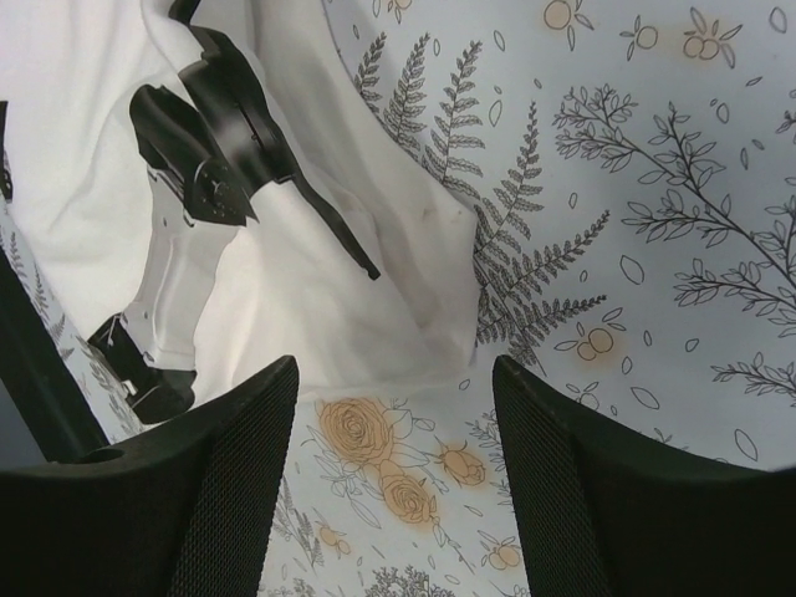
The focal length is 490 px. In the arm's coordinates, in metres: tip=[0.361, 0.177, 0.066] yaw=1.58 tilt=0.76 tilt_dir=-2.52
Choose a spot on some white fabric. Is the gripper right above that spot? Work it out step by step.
White fabric: pixel (291, 295)
Going straight down, the gripper lands at: (414, 352)
Gap right in the picture ≈ -0.060 m
Gap up in the picture ≈ 0.010 m
Picture right, in the arm's axes = (cos(yaw), sin(yaw)) = (cos(1.58), sin(1.58)) = (-0.009, 1.000)
Picture up, in the arm's axes = (-sin(yaw), cos(yaw)) = (-1.000, -0.009)
Move = gap right · picture right + gap up · picture up = -0.060 · (-0.009, 1.000) + 0.010 · (-1.000, -0.009) = (-0.009, -0.060) m
Target = tip + move = (0.361, 0.177) + (-0.009, -0.060) = (0.352, 0.117) m
Distance to move = √((-0.009)² + (-0.060)²) = 0.061 m
Lined up (within 0.02 m)? 0.061 ≥ 0.02, so no
